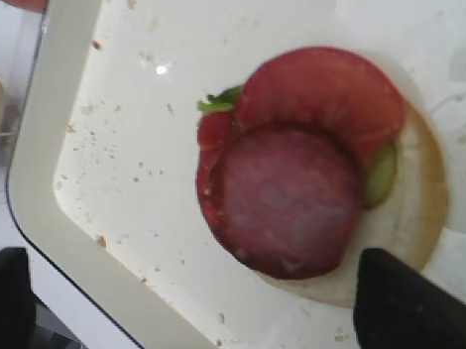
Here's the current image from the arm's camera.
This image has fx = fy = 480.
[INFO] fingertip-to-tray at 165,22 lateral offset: 1.3 cm to the left
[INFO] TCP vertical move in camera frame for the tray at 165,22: up
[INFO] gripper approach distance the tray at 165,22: 12.5 cm
